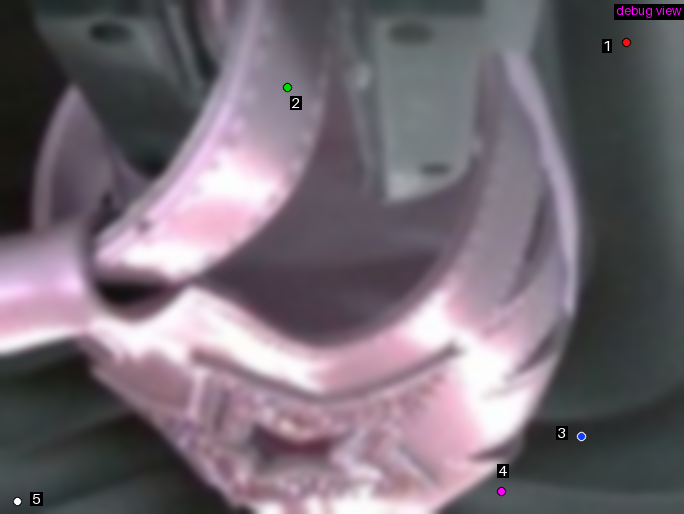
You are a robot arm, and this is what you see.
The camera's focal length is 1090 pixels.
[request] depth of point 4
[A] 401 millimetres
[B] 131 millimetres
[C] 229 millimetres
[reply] C
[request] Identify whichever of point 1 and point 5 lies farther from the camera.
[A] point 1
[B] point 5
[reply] B
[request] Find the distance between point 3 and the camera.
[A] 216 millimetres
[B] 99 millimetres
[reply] A
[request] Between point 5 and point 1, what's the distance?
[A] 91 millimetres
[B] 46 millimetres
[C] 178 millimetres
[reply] C
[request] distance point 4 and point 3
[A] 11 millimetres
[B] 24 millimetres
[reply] B
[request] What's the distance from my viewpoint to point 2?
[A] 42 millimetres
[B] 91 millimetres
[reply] B
